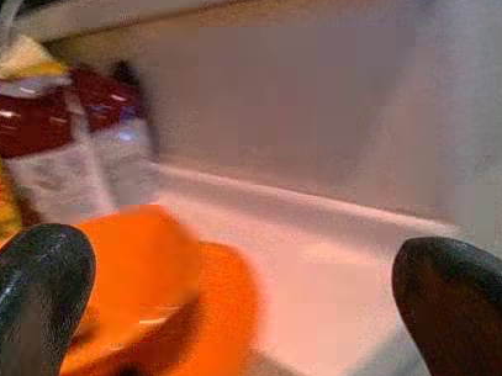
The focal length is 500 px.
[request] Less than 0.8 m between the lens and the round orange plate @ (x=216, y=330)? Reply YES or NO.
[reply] YES
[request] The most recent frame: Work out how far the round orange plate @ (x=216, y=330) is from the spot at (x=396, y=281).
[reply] Approximately 0.228 m
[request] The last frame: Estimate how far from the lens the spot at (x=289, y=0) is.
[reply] Approximately 0.355 m
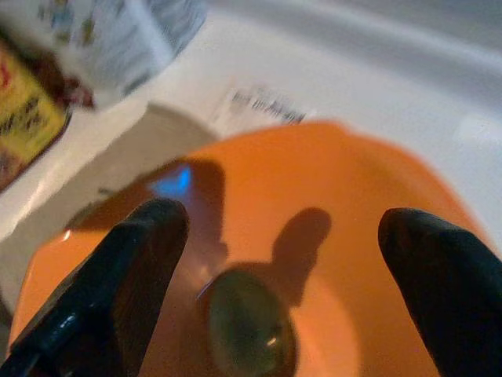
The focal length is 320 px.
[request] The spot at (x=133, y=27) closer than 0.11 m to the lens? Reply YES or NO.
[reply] NO
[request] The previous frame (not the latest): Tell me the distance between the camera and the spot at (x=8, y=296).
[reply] Approximately 0.066 m
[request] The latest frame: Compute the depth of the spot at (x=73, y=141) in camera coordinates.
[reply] Approximately 0.243 m
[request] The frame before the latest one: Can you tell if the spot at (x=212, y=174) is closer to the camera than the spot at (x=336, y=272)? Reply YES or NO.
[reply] NO
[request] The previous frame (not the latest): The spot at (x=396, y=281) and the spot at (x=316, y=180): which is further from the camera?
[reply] The spot at (x=316, y=180)
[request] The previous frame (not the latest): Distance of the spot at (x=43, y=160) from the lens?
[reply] Approximately 0.467 m
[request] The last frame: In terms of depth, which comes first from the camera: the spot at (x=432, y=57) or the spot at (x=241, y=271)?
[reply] The spot at (x=241, y=271)
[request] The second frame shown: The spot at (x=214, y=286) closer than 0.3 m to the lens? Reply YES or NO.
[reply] YES
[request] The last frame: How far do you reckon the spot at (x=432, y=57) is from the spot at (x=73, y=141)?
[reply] Approximately 0.266 m
